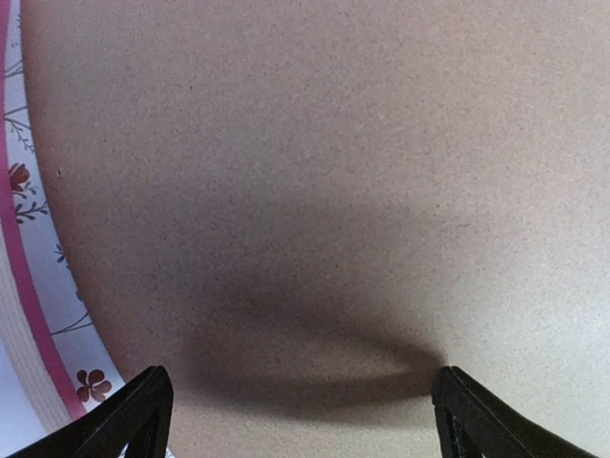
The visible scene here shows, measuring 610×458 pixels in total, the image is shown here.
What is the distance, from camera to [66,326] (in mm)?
104

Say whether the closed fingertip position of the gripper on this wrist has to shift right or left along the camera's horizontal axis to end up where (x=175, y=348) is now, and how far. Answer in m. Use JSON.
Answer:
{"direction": "left", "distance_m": 0.045}

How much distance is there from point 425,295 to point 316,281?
35 millimetres

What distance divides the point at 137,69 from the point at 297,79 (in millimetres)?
60

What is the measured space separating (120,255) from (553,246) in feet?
0.498

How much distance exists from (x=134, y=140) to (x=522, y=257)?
0.137 metres

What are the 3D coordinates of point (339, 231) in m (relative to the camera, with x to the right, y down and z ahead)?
(0.012, 0.002, 0.099)

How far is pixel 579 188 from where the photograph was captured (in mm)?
86

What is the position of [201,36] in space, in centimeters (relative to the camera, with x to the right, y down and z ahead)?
(-3.6, -6.7, 9.9)

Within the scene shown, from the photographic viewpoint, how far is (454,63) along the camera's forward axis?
8.7cm

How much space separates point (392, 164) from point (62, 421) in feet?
0.500

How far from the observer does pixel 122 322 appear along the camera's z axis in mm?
107

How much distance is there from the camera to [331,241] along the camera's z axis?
10.0 cm

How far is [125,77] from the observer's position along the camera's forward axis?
10.0 centimetres

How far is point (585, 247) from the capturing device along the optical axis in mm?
87

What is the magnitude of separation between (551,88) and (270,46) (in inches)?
3.89

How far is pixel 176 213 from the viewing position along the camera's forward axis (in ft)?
0.333

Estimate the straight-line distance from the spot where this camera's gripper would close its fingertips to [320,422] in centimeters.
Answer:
2.6

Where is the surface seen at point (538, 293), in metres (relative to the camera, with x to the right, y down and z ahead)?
(0.081, 0.024, 0.090)

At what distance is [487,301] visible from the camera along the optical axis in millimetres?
92

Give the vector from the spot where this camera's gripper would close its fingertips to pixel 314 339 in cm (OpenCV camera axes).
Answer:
(0.4, -1.4, 0.9)

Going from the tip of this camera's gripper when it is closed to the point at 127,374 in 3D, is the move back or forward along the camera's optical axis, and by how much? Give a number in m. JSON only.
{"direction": "forward", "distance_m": 0.018}
